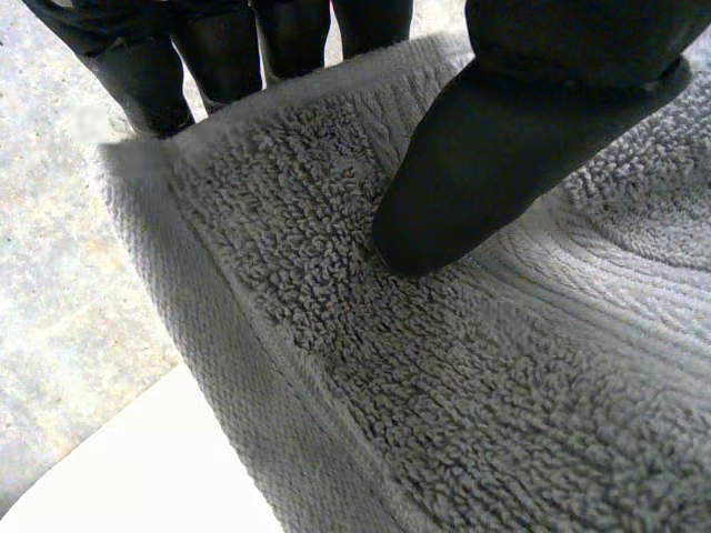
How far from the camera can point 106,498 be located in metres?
0.378

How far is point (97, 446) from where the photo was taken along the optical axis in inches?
18.33

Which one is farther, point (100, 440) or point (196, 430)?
point (100, 440)

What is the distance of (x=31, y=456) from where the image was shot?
47.6cm

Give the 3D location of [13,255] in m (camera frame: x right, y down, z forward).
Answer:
(-0.360, -0.015, 0.454)

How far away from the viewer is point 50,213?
46.4cm

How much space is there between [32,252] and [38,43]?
0.711 feet

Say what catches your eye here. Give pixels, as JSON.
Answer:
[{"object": "grey towel", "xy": [423, 378]}]

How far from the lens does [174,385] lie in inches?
19.25

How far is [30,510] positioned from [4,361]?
153 millimetres

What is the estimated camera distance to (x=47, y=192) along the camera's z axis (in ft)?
1.513

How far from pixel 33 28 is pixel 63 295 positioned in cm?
27.9

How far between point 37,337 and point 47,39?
1.034ft

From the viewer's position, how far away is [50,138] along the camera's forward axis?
45.8 centimetres

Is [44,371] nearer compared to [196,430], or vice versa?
[196,430]

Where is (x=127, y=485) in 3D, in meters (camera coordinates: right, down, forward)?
(-0.200, 0.188, 0.376)

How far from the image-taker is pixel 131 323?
0.506m
